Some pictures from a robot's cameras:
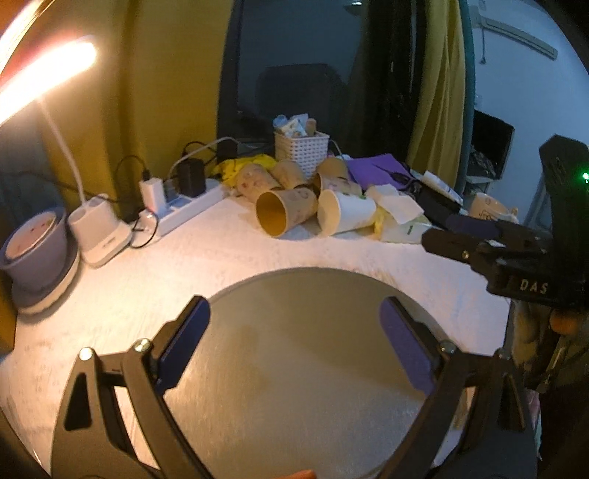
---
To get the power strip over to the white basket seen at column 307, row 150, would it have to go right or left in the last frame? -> right
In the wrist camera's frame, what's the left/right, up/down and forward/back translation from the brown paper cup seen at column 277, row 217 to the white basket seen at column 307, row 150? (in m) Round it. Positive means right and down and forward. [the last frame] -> (0.06, -0.16, 0.10)
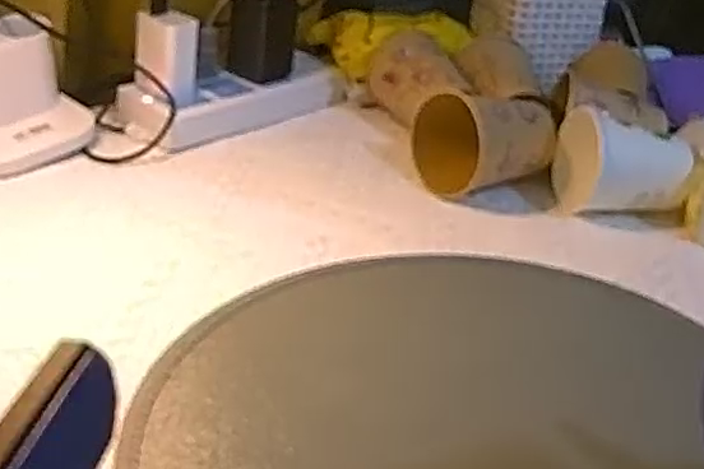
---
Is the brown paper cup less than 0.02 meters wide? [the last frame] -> no
